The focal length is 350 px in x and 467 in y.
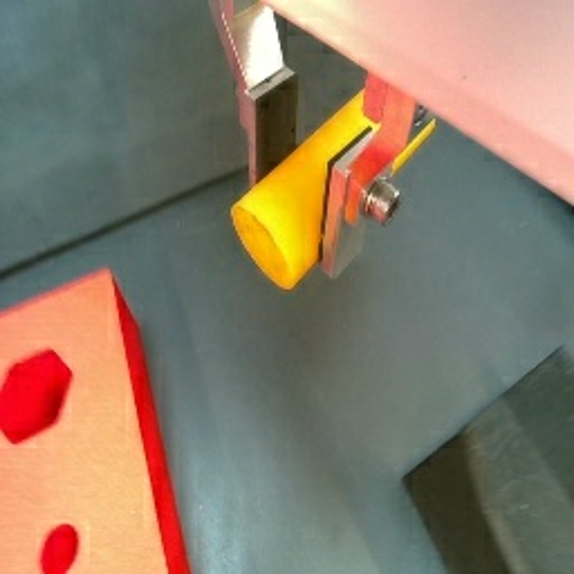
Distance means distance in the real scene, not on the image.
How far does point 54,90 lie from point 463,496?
0.983ft

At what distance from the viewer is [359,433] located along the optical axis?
0.701 feet

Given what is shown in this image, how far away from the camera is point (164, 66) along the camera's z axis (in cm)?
25.6

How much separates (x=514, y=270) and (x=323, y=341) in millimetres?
157

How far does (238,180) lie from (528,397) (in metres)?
0.234

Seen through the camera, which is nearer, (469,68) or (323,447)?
(469,68)

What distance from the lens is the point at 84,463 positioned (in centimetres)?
15.4

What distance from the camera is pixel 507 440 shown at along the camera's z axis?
207 millimetres

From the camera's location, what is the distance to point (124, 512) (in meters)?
0.147

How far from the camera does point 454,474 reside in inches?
6.00

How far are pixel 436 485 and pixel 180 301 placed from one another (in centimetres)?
17.7

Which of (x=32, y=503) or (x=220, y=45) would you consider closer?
(x=32, y=503)

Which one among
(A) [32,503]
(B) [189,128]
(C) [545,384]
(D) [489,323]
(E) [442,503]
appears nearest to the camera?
(A) [32,503]

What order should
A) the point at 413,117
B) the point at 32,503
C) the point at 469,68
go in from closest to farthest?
1. the point at 469,68
2. the point at 413,117
3. the point at 32,503

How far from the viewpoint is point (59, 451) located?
0.156 m

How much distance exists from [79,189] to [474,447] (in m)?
0.270

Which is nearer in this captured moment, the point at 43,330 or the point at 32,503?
the point at 32,503

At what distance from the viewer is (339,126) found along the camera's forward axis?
0.488 ft

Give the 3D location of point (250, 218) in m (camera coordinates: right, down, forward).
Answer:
(-0.011, -0.020, 0.130)

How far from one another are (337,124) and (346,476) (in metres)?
0.145

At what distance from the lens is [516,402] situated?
21.2 centimetres

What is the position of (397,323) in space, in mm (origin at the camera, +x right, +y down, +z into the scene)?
(82, 18, 245)

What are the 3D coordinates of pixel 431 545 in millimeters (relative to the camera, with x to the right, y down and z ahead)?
(83, 105, 190)
